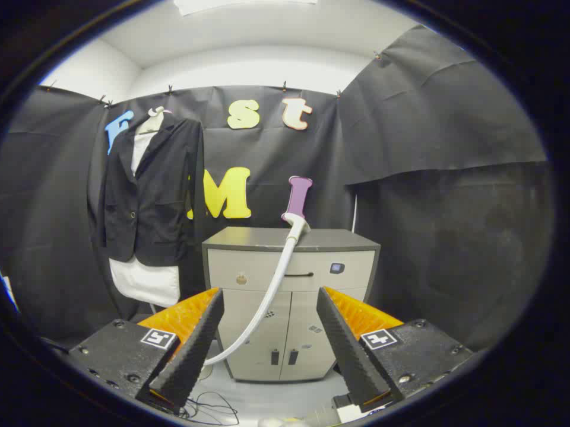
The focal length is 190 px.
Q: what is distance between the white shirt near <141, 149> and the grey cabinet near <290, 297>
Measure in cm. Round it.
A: 80
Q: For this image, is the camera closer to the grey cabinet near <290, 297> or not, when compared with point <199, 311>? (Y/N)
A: N
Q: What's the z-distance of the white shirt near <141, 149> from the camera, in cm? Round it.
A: 52
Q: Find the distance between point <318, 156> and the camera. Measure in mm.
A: 1059
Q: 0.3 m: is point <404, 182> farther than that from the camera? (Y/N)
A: Y
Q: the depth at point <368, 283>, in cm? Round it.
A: 55
